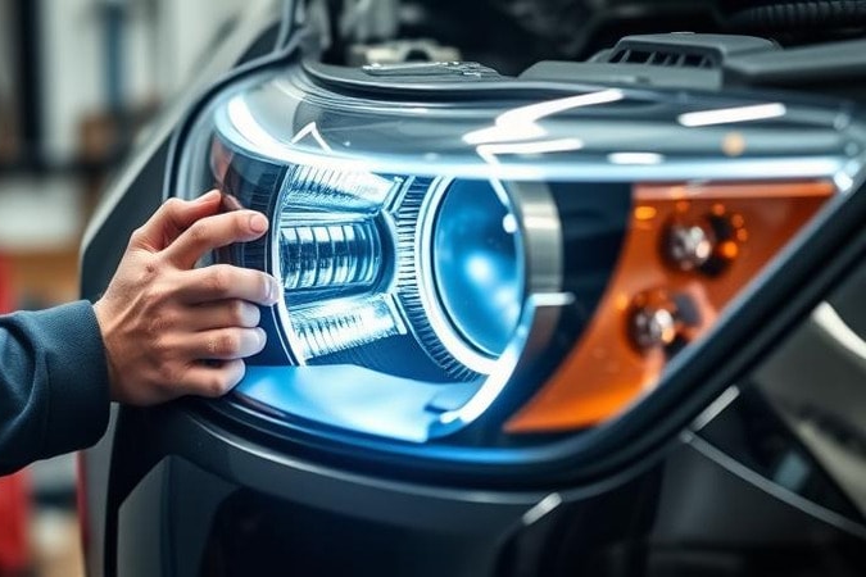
(1) camera to the amber turn signal lens at pixel (669, 291) distance pls
No need to be exact. Tell me briefly.
Solution: 1.3 m.
(2) Let me know the depth of the headlight housing. No need to be exact. Tell me briefly.
Solution: 1.4 m from the camera.
